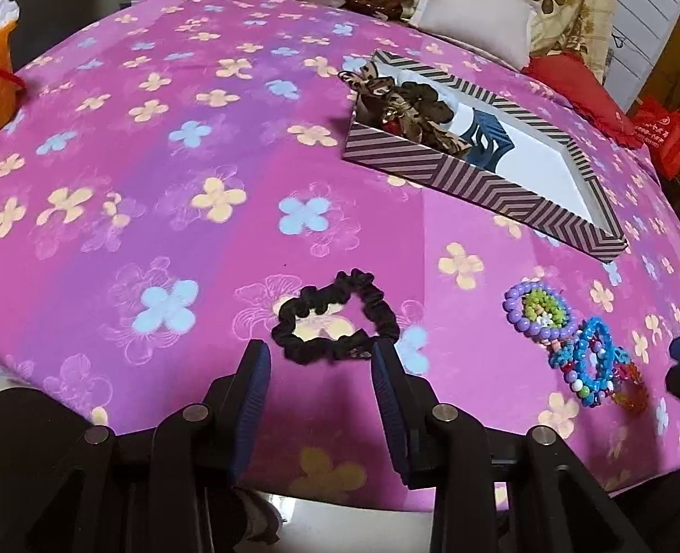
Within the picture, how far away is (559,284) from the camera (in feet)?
0.86

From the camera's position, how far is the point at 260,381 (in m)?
0.10

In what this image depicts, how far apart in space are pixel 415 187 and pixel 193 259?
0.620 feet

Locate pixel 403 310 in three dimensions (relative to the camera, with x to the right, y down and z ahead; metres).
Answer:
(0.040, 0.021, 0.211)

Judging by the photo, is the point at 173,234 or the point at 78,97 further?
the point at 78,97

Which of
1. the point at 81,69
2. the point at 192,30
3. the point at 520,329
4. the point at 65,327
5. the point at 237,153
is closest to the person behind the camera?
the point at 65,327

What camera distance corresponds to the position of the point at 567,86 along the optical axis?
68.2 cm

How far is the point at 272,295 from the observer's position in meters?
0.20

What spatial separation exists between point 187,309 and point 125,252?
61mm

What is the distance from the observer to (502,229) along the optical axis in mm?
280

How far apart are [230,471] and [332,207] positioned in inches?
8.07

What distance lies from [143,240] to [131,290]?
38mm

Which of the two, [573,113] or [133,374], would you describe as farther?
[573,113]

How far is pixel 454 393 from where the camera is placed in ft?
0.61

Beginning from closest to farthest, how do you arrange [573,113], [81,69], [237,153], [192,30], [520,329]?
[520,329] < [237,153] < [81,69] < [192,30] < [573,113]

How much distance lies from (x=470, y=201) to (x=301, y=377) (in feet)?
0.72

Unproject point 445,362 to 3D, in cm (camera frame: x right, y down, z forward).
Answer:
(6.5, 5.3, 19.7)

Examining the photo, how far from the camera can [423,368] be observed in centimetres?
19.2

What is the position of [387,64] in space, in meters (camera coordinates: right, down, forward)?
(0.067, -0.283, 0.387)

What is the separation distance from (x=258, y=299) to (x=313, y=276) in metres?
0.04

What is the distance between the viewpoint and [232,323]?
180 millimetres

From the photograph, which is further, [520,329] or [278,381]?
[520,329]

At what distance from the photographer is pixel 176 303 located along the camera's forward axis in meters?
0.18
